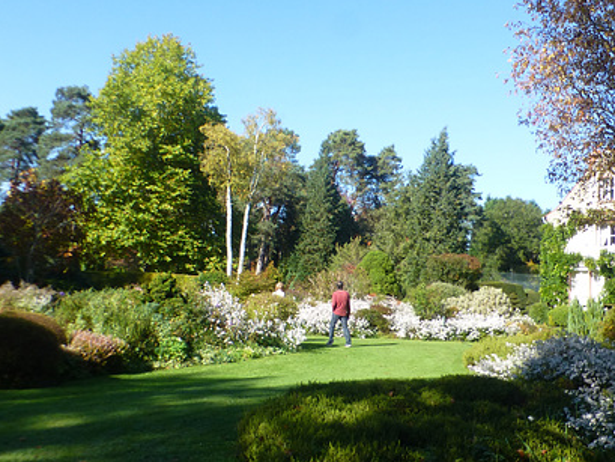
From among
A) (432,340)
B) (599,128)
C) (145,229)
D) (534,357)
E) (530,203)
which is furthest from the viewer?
(530,203)

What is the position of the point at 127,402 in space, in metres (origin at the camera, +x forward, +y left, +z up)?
(6.14, 2.07, -1.97)

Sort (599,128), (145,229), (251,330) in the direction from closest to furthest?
(599,128)
(251,330)
(145,229)

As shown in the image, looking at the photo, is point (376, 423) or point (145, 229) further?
point (145, 229)

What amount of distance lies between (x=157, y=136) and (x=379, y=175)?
37623 mm

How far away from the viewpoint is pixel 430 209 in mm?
37108

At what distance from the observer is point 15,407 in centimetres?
580

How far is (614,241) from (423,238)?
12324mm

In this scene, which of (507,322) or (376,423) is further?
(507,322)

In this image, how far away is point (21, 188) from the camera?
19.0 m

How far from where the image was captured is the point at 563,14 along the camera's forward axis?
21.8ft

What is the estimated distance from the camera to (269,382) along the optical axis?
784 cm

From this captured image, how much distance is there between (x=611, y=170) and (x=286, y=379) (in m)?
5.37

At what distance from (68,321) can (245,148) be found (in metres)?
19.6

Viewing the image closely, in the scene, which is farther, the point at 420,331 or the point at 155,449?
the point at 420,331

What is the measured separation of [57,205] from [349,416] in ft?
53.5

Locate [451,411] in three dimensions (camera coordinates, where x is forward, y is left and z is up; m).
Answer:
(5.19, -1.40, -1.75)

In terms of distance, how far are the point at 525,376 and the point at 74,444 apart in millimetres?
5897

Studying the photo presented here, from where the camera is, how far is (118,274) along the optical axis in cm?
2220

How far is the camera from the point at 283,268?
147 feet

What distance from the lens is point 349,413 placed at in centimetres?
474

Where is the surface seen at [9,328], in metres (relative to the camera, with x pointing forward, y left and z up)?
(7.21, 4.02, -1.32)

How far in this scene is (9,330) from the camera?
7.20 metres
